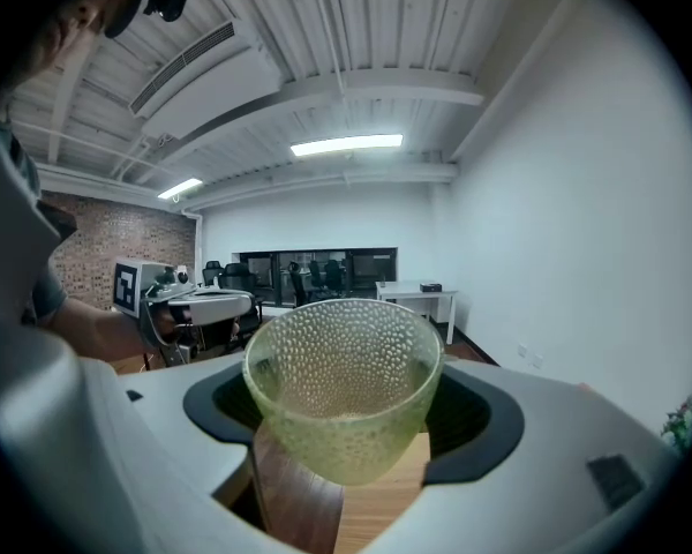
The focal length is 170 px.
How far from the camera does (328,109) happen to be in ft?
4.401

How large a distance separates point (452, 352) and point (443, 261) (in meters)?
1.214

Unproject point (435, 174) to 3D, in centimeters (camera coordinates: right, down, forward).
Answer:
(110.5, -124.2, 182.0)

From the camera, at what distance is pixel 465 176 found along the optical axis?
62.39 inches

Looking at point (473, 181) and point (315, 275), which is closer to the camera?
point (473, 181)

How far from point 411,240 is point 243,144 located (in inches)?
107.64

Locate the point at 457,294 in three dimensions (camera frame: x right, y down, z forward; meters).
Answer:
(1.492, 0.251, 2.129)

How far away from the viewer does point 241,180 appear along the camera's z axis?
8.646ft

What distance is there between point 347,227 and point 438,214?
1360mm

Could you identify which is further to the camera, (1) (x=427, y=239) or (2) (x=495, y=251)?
(1) (x=427, y=239)

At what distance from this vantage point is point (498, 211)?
1.178 m

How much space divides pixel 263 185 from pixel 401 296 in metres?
2.298

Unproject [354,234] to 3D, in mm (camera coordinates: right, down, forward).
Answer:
(136, -658, 2678)

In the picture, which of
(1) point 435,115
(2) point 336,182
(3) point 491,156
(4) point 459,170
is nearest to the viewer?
(3) point 491,156

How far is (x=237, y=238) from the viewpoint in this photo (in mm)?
3022

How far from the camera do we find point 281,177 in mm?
2065

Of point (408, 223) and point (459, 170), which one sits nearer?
point (459, 170)

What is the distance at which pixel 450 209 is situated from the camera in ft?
6.901

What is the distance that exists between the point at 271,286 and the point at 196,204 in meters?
2.097

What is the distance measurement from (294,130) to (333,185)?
1070 mm

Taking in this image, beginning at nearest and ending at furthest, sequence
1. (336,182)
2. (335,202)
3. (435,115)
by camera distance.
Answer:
(435,115) → (336,182) → (335,202)

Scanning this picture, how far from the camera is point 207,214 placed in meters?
3.060

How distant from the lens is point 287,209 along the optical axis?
109.82 inches
